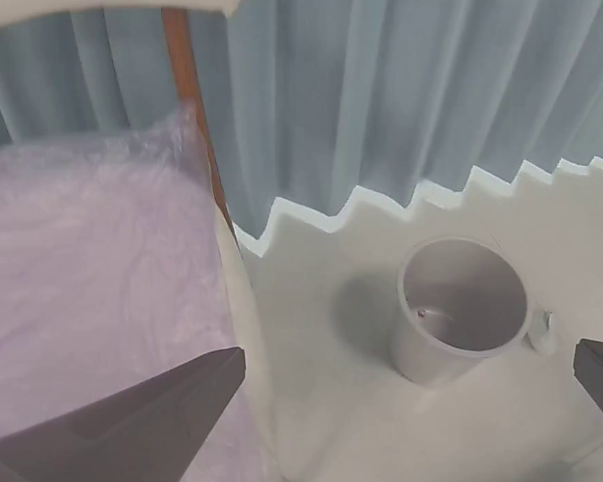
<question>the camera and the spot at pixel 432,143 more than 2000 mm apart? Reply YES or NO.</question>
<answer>NO</answer>
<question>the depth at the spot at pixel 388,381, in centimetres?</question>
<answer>68.0</answer>
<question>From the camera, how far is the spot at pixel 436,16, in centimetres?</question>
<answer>52.4</answer>
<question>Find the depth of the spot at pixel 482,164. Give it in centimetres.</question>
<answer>95.4</answer>
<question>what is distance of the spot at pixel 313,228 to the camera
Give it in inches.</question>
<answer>35.6</answer>
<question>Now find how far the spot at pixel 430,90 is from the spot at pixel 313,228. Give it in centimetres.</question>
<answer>43.9</answer>
